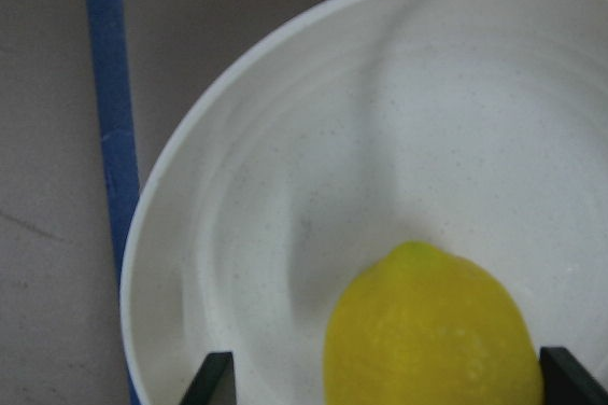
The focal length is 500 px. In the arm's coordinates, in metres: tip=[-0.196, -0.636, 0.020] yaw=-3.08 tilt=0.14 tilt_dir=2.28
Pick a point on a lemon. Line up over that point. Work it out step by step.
Lemon: pixel (430, 352)
Spot straight below the gripper: (376, 335)
Offset right in the image ≈ 0.007 m
Offset up in the image ≈ 0.022 m (measured in the arm's xy plane; from this camera angle, the point appears below the landing spot)
Image right, in the arm's axes = (cos(yaw), sin(yaw)) = (cos(-3.08), sin(-3.08)) = (-0.998, -0.062)
Image up, in the arm's axes = (-sin(yaw), cos(yaw)) = (0.062, -0.998)
Move = offset right × image right + offset up × image up = 0.007 × (-0.998, -0.062) + 0.022 × (0.062, -0.998) = (-0.006, -0.022) m
Target = tip + move = (-0.196, -0.636) + (-0.006, -0.022) = (-0.202, -0.658) m
Length of the move = √((-0.006)² + (-0.022)²) = 0.023 m
Lined up before the move (within 0.02 m)? 0.023 ≥ 0.02, so no
